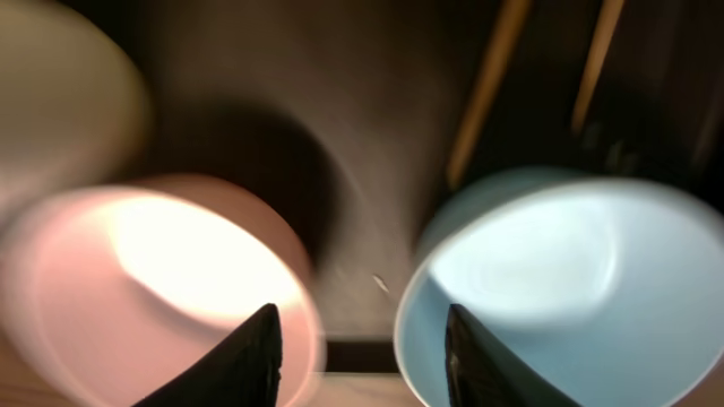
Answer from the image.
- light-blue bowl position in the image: (x=543, y=260)
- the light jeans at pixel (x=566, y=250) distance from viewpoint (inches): no light jeans visible
